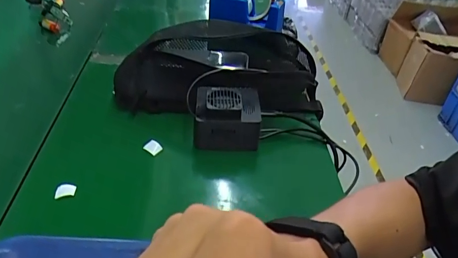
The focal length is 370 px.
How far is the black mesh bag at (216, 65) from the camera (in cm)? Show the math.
Opposite edges: (114, 75), (318, 83)
Real span: about 29.6 cm
Apparent span = sqrt((318 - 114)^2 + (83 - 75)^2) = 204 px
Distance from the camera = focal length * real span / apparent span = 370 * 29.6 / 204 = 53.7 cm
